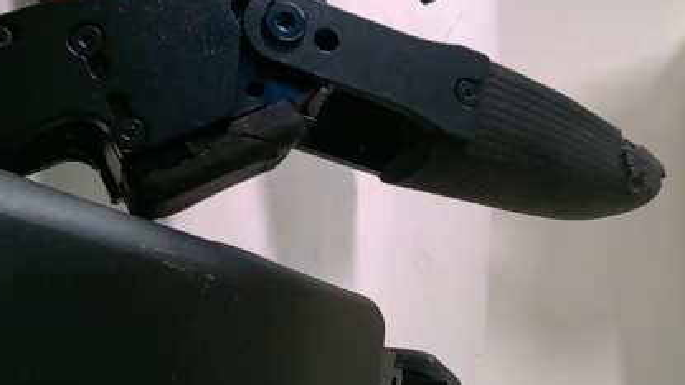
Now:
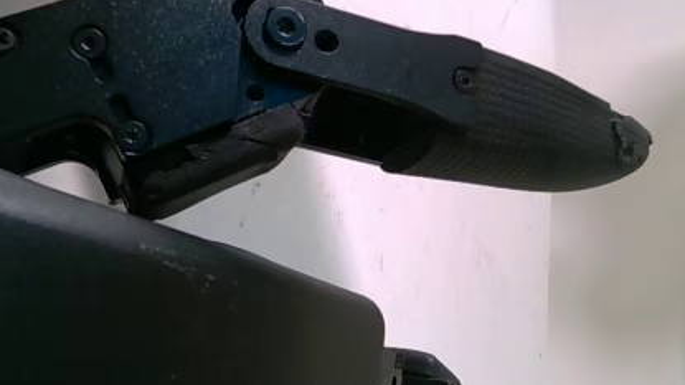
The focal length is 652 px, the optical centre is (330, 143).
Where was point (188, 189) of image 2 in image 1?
on the gripper
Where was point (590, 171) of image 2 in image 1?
on the gripper
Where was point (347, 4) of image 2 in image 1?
hidden
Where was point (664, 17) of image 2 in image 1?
[605, 38]
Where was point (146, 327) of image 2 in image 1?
on the gripper
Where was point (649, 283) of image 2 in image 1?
[586, 290]
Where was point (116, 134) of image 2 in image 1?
on the gripper
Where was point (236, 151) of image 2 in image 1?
on the gripper
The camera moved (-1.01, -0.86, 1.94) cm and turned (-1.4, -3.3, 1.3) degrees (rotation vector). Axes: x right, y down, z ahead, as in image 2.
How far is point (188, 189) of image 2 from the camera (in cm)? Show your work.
In image 1: it moves with the camera, so can't triangulate
Depth by eye ≈ 8.3 cm
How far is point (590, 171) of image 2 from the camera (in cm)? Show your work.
In image 1: it moves with the camera, so can't triangulate
Depth by eye ≈ 10.3 cm
